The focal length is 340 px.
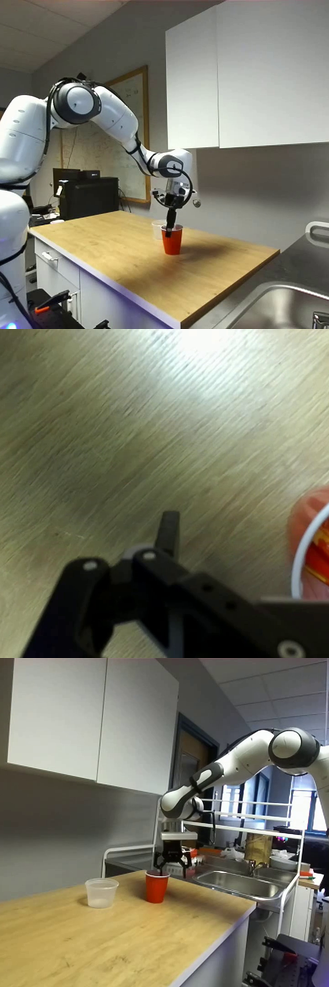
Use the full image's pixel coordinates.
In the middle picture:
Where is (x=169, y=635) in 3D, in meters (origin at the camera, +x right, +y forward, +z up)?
(0.002, 0.102, -0.043)

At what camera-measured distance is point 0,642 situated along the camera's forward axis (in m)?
0.32

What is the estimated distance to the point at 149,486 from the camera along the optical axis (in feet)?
0.90

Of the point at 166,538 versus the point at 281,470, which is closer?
the point at 166,538

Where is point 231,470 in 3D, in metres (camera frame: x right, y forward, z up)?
(0.052, 0.259, 0.018)

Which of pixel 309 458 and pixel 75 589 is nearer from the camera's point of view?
pixel 75 589

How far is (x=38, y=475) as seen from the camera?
0.29m

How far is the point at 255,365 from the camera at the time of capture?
0.25 meters

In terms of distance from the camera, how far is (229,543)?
267 millimetres

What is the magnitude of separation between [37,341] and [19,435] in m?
0.07

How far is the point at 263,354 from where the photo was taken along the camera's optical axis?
0.24 m

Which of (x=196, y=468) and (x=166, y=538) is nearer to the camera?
(x=166, y=538)

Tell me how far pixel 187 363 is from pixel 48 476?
0.476 ft

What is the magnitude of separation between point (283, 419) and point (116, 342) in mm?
141

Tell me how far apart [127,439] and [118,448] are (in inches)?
0.41

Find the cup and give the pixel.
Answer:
[309, 504]

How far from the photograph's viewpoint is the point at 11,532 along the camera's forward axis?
302 mm

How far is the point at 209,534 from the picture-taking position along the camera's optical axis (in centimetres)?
26.9
